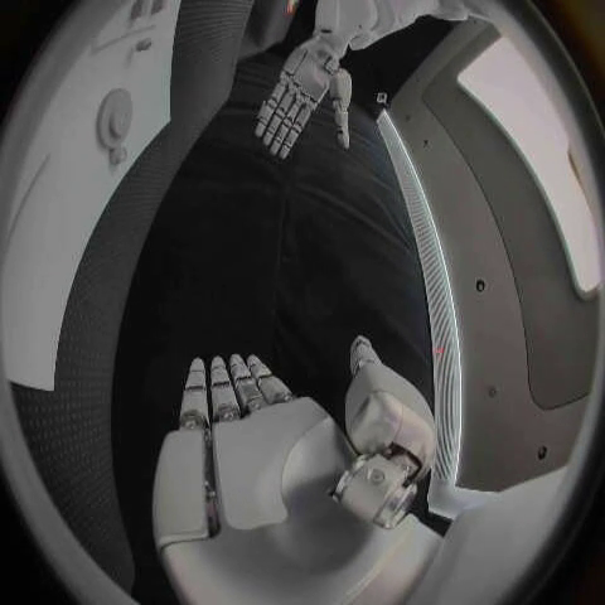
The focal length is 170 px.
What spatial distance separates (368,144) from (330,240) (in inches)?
52.09

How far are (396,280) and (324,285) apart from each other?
1.797 feet

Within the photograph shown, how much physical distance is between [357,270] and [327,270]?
7.81 inches

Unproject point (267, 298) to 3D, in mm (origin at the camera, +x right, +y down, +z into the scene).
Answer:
(-114, -14, 642)

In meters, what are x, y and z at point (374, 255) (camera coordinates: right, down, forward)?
(0.478, -0.235, 0.972)

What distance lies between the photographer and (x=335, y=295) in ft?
2.530

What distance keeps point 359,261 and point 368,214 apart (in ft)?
1.203

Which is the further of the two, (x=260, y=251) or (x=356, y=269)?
(x=356, y=269)

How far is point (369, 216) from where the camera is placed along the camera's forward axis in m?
1.058

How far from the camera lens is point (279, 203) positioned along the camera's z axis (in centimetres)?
78.5

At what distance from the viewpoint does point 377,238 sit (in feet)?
3.357

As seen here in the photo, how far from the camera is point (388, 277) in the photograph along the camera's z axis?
95.3 centimetres

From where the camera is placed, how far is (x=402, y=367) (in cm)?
75.3

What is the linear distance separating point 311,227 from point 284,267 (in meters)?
0.272

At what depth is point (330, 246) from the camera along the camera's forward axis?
852 millimetres

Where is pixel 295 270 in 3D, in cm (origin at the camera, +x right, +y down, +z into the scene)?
(-0.9, -11.2, 72.9)

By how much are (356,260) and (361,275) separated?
0.076 m

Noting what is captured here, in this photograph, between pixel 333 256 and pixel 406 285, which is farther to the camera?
pixel 406 285

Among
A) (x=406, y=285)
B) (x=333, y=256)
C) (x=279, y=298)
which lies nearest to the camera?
(x=279, y=298)

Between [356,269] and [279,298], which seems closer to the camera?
[279,298]

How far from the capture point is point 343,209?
98.8 centimetres

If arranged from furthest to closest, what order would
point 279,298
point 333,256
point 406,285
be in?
point 406,285 > point 333,256 > point 279,298

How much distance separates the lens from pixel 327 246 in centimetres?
83.8
